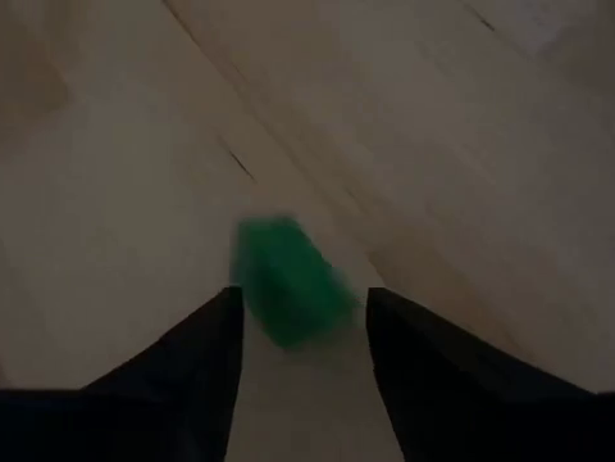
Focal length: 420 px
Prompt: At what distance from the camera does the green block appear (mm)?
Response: 123

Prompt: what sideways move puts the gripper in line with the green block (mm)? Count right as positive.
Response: -9

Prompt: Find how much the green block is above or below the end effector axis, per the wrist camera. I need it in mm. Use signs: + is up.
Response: 7

